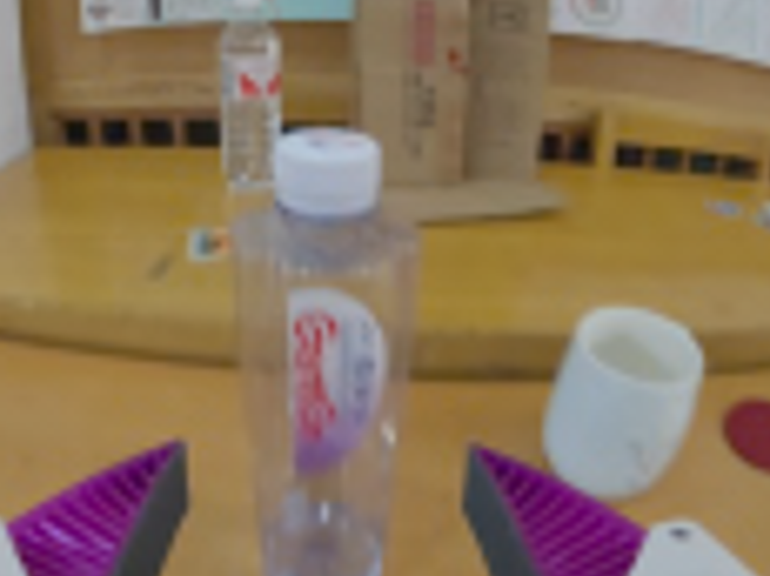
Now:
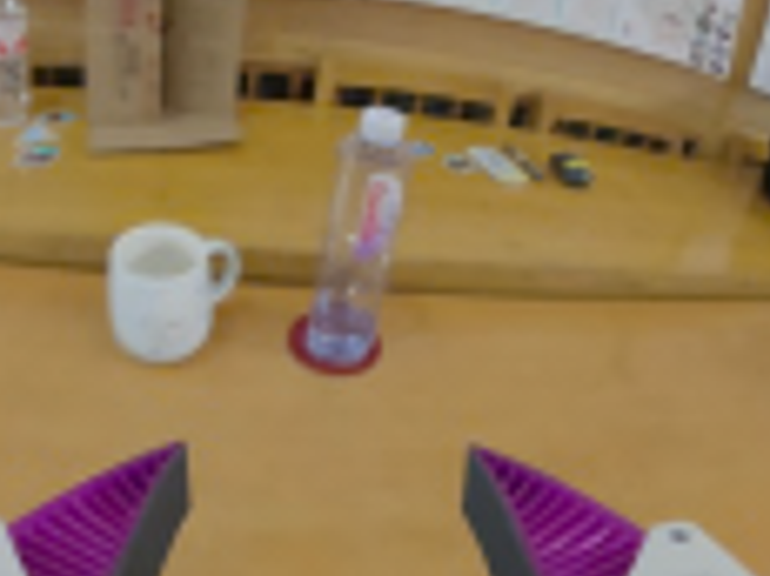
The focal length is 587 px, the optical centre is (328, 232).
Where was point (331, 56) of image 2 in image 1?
[611, 111]
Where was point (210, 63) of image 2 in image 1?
[510, 115]
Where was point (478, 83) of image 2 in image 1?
[744, 136]
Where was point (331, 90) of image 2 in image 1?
[612, 149]
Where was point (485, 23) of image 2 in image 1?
[744, 70]
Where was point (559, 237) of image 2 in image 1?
out of view
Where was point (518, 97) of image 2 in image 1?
out of view
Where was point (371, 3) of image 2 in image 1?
[642, 50]
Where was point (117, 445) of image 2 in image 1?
out of view
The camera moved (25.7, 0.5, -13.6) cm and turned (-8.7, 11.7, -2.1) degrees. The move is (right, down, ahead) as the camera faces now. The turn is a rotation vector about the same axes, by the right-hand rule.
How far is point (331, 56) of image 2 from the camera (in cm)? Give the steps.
In image 1: (611, 111)
Lens distortion: too large to triangulate
Depth by eye ≈ 97.2 cm
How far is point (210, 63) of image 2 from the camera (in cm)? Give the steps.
In image 1: (510, 115)
Lens distortion: too large to triangulate
Depth by eye ≈ 81.2 cm
